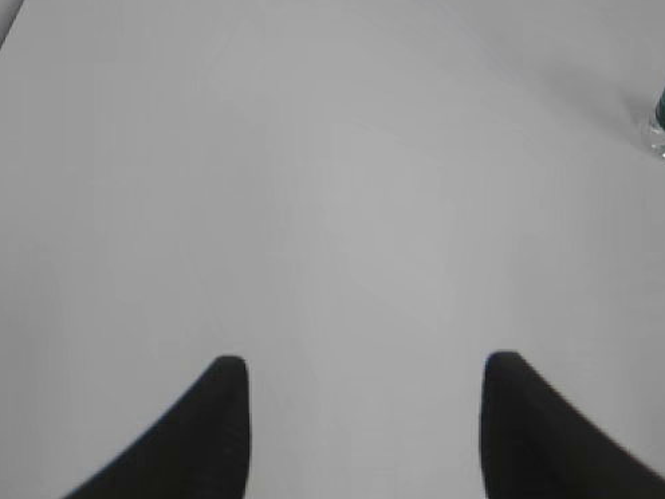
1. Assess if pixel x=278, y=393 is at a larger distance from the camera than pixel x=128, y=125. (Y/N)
N
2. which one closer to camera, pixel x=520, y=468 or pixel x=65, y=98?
pixel x=520, y=468
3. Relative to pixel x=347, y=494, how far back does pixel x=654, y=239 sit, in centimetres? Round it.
10
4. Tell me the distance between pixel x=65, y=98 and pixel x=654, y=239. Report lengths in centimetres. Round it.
46
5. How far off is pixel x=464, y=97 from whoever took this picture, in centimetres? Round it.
54
